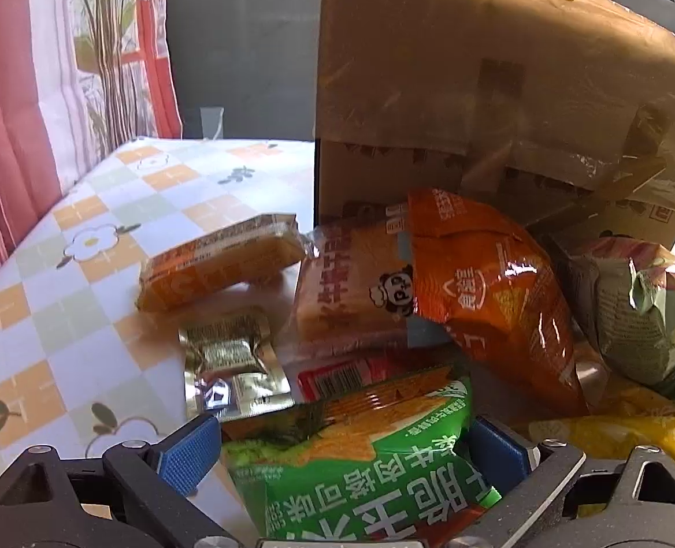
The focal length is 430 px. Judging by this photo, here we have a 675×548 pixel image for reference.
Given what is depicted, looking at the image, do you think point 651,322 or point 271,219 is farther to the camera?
point 271,219

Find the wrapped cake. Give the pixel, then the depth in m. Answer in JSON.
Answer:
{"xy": [218, 268], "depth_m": 0.276}

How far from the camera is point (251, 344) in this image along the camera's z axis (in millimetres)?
265

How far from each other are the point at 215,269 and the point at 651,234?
328 millimetres

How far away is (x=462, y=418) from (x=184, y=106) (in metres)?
1.545

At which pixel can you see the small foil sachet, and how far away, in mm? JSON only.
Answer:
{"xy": [230, 361], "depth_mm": 254}

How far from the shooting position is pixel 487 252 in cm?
20.5

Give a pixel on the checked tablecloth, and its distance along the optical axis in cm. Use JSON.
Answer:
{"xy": [62, 297], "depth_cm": 29.3}

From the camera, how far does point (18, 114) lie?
14.29 inches

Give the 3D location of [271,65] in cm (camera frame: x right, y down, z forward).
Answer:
(-22.3, -71.8, 135.3)

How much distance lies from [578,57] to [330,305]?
0.708 feet

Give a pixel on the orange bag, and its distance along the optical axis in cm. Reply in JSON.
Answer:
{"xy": [490, 297], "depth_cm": 18.7}

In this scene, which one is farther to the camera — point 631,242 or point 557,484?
point 631,242

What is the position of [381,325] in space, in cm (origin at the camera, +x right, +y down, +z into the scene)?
(2.3, 2.8, 23.0)

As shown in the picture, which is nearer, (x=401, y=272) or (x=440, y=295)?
(x=440, y=295)

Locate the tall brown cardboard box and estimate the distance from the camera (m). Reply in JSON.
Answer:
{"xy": [496, 118], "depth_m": 0.250}

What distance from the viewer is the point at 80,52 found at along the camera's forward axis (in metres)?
0.456

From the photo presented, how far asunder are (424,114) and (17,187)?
17.08 inches

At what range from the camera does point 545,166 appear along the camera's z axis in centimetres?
26.0

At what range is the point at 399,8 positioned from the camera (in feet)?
0.721

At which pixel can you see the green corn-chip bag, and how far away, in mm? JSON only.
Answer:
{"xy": [352, 463], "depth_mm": 120}

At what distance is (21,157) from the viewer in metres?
0.383

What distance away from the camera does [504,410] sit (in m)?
0.229
